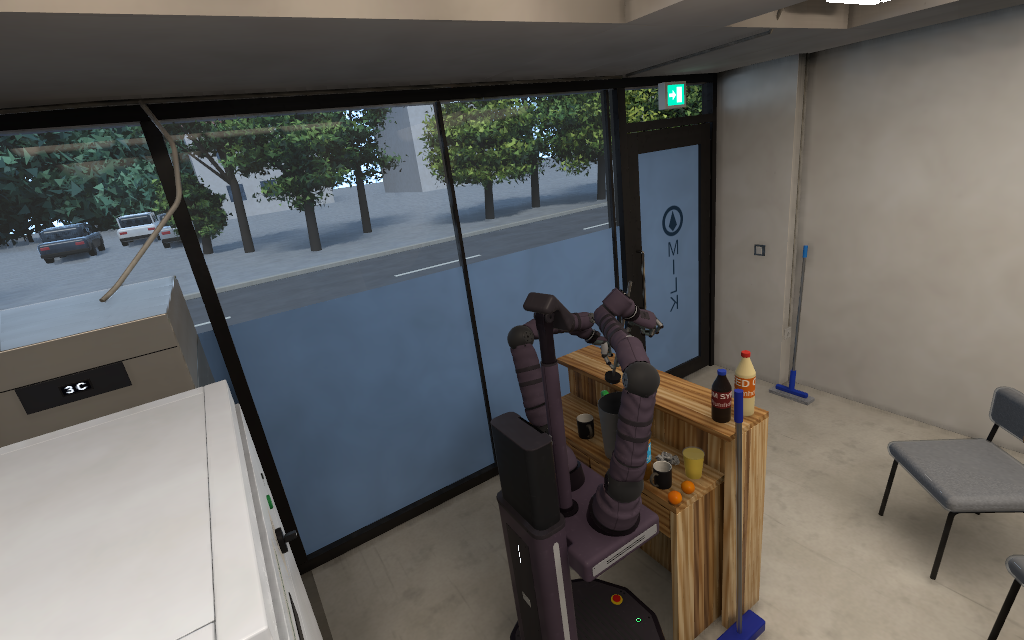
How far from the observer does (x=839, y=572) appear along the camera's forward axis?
2278 mm

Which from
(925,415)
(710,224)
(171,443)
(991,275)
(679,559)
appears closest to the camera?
(171,443)

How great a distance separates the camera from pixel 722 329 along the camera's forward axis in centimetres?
422.7

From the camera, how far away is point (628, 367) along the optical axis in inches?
51.89

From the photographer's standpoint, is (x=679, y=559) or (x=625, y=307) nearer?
(x=625, y=307)

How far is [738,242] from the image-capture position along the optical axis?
386.5 centimetres

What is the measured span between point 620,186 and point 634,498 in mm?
2462

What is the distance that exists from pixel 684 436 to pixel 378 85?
206.7 centimetres

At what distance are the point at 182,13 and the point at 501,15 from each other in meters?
0.804

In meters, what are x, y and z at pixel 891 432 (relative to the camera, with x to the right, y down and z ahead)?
(2.510, 0.744, 3.190)

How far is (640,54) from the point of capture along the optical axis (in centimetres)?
232.8

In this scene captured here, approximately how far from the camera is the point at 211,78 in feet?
5.342

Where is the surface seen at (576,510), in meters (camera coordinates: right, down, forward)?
(0.214, 0.634, 1.604)

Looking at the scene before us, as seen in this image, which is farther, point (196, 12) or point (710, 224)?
point (710, 224)

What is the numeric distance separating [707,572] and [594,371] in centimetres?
97.3

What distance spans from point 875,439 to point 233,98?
405.2 cm

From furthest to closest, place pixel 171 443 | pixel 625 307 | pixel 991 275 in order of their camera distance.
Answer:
pixel 991 275
pixel 625 307
pixel 171 443

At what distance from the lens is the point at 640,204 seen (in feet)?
11.599

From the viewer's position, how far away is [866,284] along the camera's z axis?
3296mm

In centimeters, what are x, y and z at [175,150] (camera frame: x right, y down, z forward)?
(-128.8, -64.9, 184.6)

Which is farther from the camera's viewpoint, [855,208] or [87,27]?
[855,208]

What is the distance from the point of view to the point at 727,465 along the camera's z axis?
182.9 centimetres

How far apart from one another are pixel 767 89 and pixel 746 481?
2805 mm
